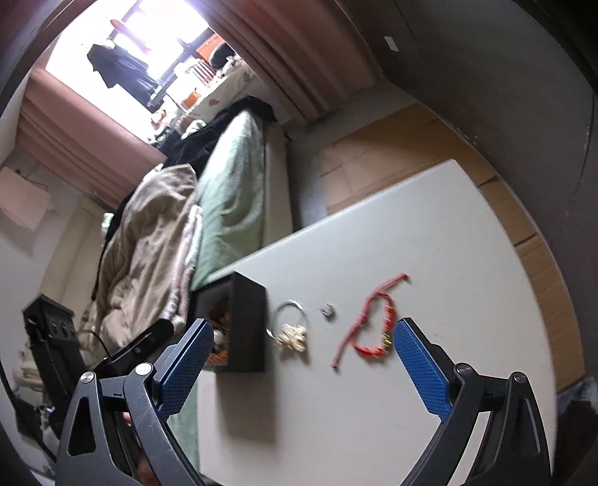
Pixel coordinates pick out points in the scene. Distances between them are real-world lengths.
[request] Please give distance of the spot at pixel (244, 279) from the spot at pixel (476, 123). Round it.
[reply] Roughly 88 centimetres
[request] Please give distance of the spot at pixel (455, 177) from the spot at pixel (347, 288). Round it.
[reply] Roughly 18 centimetres
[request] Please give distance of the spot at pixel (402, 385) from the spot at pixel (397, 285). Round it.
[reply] Roughly 9 centimetres
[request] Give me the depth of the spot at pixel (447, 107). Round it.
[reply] Roughly 67 centimetres
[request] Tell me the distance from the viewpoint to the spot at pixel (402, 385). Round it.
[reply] Roughly 16 centimetres
